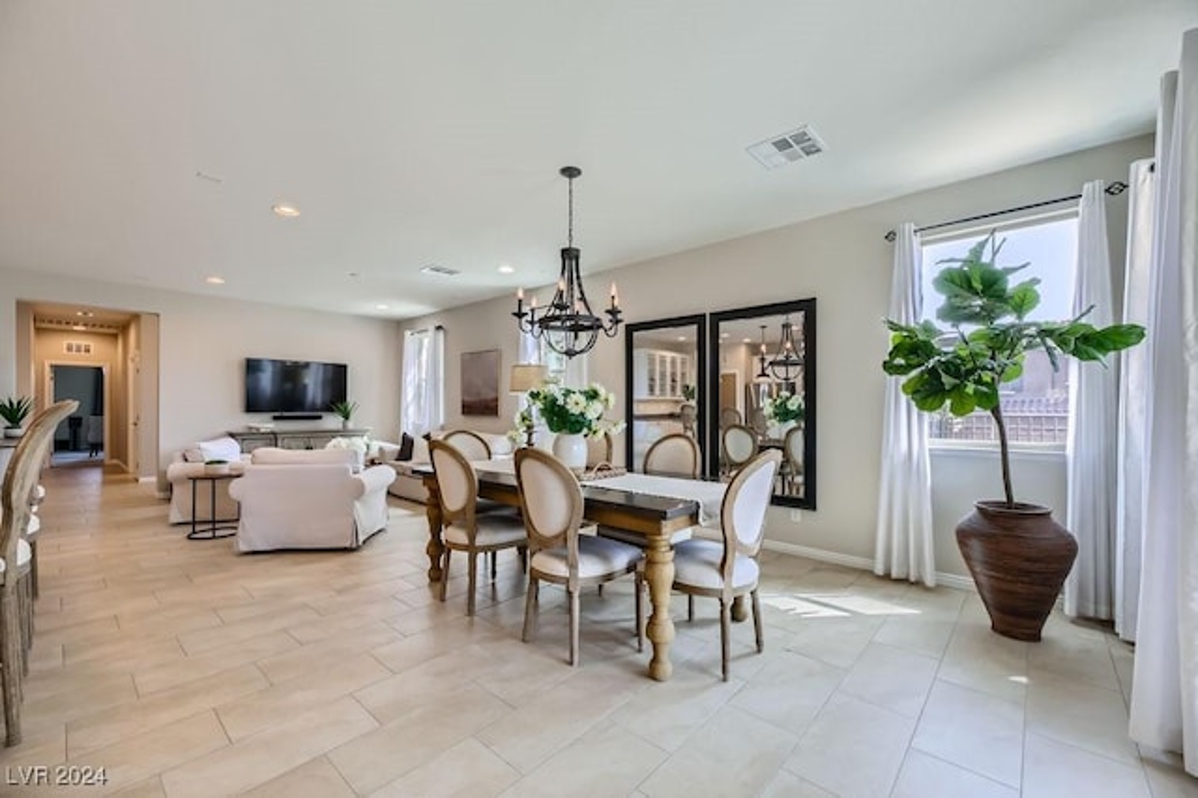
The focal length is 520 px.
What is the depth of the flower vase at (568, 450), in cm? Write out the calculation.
Endpoints: (574, 434), (574, 472)
True size ≈ 24.2 cm
Size in pixels = 472 − 434 = 38 px
Depth = focal length × true size ÷ size in pixels = 520 × 24.2 ÷ 38 = 331.2 cm
